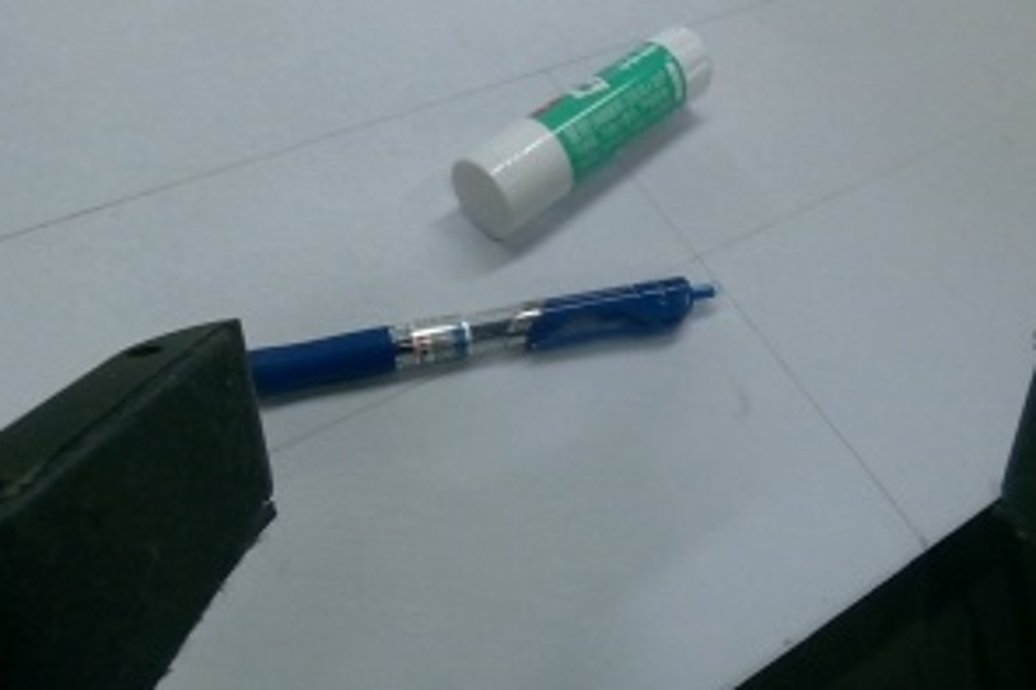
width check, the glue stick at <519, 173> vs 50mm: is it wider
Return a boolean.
False
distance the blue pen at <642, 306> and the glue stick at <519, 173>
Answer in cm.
5.1
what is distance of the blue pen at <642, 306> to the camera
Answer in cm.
21.6
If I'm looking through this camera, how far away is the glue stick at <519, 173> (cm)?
21.3
